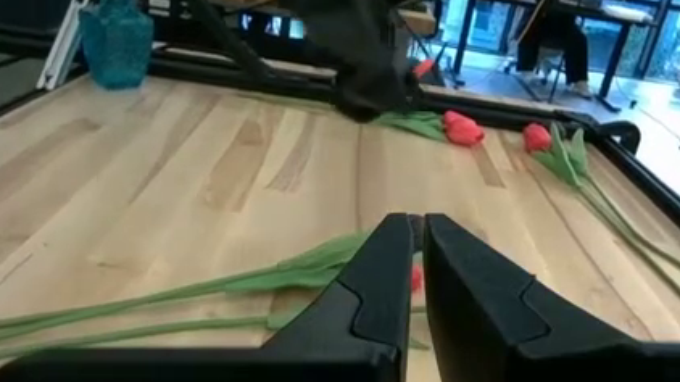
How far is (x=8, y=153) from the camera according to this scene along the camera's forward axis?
0.496m

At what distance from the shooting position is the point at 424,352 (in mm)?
330

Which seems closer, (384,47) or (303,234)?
(384,47)

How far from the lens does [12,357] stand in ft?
0.968

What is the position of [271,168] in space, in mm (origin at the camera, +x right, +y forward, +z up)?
(-68, 536, 23)

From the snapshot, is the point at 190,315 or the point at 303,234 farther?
the point at 303,234

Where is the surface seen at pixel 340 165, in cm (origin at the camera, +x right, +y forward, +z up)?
(0.2, 56.6, 2.8)

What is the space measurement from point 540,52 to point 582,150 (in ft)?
10.461

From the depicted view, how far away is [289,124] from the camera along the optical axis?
0.652 meters

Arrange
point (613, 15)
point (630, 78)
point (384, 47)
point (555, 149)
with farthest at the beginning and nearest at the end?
point (630, 78) > point (613, 15) > point (555, 149) > point (384, 47)

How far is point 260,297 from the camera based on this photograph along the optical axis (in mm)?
360

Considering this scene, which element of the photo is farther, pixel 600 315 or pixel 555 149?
pixel 555 149

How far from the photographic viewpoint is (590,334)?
60 mm

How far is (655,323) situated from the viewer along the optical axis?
37.9 centimetres

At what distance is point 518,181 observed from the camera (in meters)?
0.585

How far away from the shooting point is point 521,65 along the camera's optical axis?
11.690ft

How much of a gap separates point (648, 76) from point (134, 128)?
4226mm

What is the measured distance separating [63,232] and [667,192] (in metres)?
0.605

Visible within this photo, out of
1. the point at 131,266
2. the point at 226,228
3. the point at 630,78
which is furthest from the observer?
the point at 630,78

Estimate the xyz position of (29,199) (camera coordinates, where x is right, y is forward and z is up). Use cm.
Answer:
(-24.4, 43.1, -0.6)

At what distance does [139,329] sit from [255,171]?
0.230 m

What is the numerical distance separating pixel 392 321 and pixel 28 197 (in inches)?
17.65

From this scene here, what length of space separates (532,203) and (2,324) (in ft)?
1.492
